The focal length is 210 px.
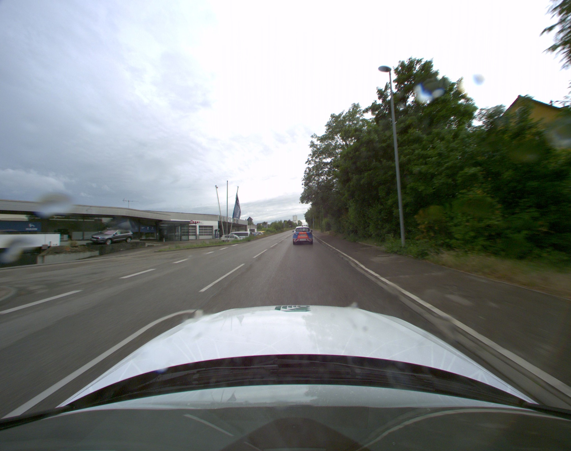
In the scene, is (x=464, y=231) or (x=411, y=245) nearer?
(x=464, y=231)

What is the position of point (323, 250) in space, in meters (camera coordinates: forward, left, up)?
(13.04, -2.11, -1.60)

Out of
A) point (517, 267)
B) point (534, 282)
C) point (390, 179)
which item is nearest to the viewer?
point (534, 282)

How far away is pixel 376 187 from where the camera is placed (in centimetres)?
1280

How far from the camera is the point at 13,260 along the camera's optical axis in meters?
21.5

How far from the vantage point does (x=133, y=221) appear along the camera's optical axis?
118ft

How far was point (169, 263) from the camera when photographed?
998cm

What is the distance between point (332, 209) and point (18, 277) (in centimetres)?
2486

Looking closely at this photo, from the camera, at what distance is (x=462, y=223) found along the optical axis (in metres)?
7.01

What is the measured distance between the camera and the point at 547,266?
5.66m

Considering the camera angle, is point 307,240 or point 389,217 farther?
point 307,240

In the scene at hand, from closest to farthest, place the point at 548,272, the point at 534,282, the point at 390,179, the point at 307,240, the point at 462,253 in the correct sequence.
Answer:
the point at 534,282
the point at 548,272
the point at 462,253
the point at 390,179
the point at 307,240

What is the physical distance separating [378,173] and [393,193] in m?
1.29

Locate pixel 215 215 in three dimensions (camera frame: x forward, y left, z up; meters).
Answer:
(50.00, 17.24, 1.92)

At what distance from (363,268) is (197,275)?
555 centimetres

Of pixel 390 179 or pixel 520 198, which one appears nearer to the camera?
pixel 520 198

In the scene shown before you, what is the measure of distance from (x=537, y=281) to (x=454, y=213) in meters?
4.21

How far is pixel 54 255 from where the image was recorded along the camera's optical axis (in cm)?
1974

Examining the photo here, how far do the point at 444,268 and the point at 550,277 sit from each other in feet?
6.82

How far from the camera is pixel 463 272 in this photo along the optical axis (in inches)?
223

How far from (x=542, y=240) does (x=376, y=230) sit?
6842 millimetres

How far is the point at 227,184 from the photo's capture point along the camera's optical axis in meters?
24.1

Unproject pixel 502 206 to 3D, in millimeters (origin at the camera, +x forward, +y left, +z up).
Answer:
(8090, -8072, 680)
